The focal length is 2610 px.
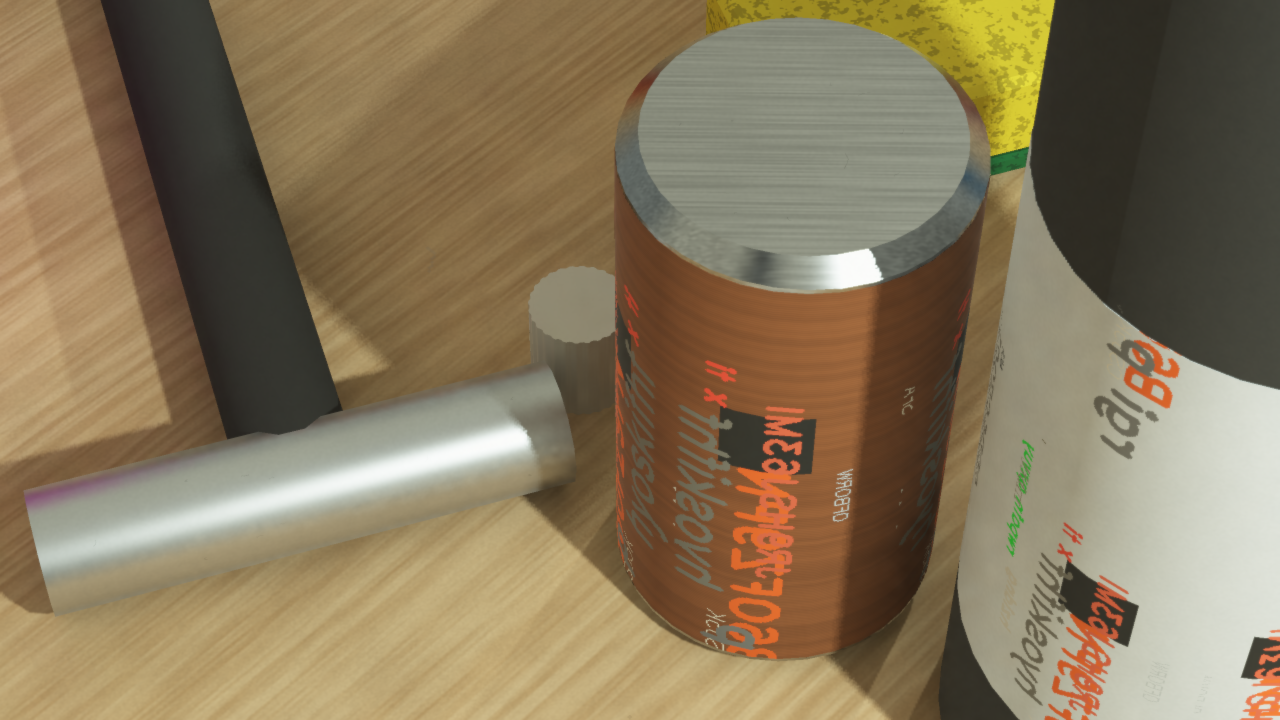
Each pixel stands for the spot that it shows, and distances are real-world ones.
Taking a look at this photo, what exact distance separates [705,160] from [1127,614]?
105 mm

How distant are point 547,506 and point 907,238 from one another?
0.14 metres

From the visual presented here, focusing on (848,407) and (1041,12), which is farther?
(1041,12)

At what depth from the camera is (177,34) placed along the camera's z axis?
610mm

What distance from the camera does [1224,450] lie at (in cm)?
39.1

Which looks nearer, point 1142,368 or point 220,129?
point 1142,368

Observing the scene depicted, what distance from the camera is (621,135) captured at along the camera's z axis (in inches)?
18.09

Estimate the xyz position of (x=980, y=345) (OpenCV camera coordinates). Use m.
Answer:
(0.076, -0.003, 0.584)

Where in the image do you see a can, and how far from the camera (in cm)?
(790, 329), 44.6 cm

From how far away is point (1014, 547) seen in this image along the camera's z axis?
0.45 m

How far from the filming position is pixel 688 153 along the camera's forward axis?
453 mm

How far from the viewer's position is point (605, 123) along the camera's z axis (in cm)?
62.8

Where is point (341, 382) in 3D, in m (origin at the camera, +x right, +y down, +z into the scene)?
(-0.066, 0.005, 0.577)

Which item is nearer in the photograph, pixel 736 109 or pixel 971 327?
pixel 736 109

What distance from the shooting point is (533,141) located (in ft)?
2.05

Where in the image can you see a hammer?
(267, 375)

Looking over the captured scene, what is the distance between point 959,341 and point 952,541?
0.271 ft

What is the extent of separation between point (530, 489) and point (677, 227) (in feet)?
0.39

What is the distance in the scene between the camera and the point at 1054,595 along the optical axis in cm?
44.3
